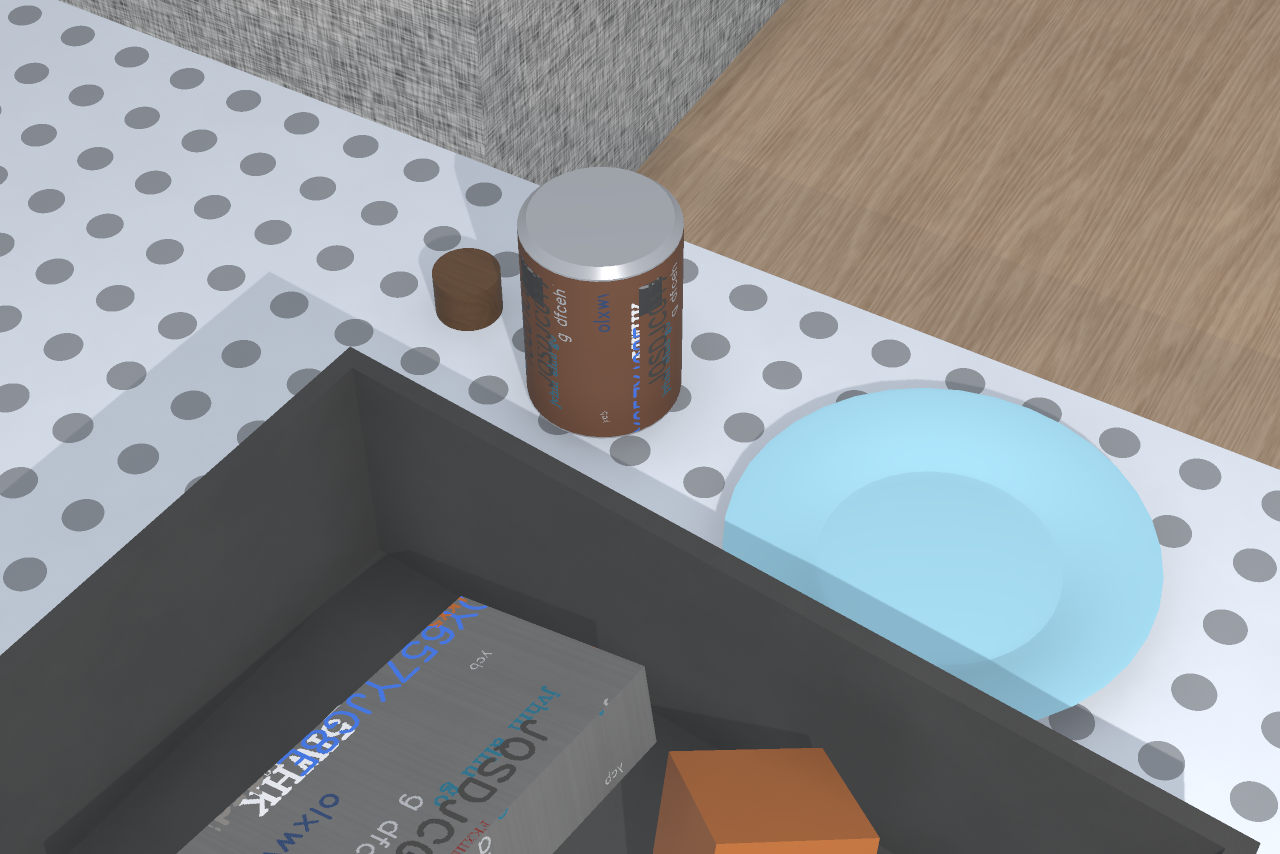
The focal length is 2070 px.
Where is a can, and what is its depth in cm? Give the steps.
Location: (602, 300)
Opposite edges: (600, 167), (600, 437)
Apparent size = 437 - 167 = 270 px
Real size ≈ 12.6 cm
Depth = focal length · real size / apparent size = 2070 · 12.6 / 270 = 96.6 cm
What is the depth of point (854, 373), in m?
1.003
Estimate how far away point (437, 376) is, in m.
1.003
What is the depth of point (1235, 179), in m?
2.022
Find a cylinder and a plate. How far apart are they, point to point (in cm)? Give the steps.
Cylinder: at (467, 289), depth ≈ 100.8 cm
Plate: at (959, 539), depth ≈ 92.8 cm
Gap in the image plane ≈ 25.5 cm
Depth gap = 100.8 - 92.8 = 8.0 cm
Total distance = √(gap in the image plane² + depth gap²) = √(25.5² + 8.0²) = 26.7 cm
